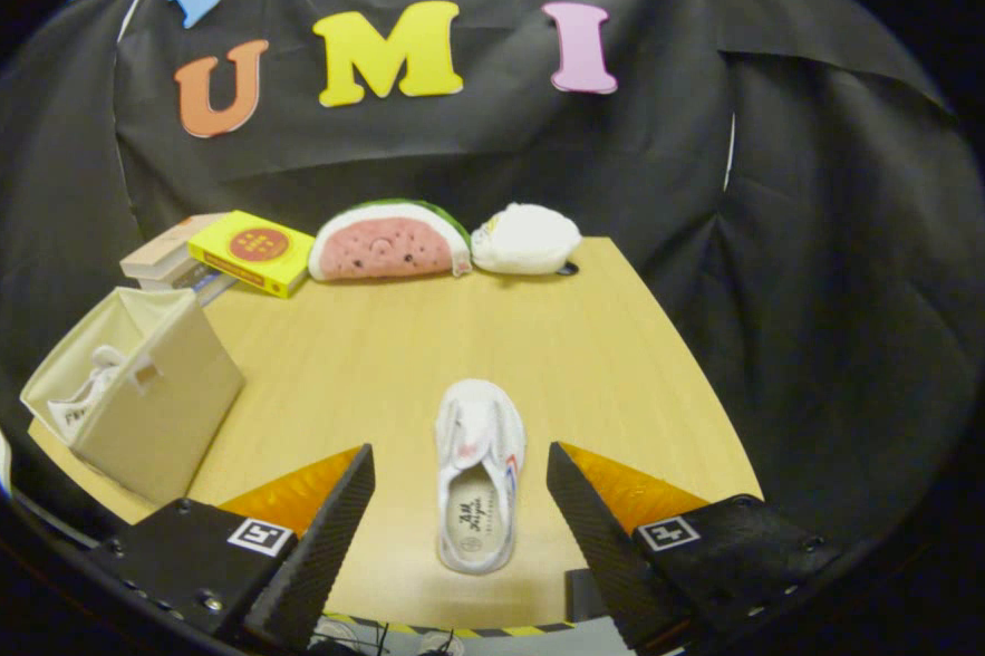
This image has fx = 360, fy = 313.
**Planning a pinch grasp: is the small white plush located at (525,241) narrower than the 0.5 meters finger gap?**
yep

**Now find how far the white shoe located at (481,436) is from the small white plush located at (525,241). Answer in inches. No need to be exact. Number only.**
15

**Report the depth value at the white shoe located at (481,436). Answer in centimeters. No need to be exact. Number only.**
28

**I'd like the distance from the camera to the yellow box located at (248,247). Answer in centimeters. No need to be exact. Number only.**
62

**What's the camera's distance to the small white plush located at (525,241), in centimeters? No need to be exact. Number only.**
58

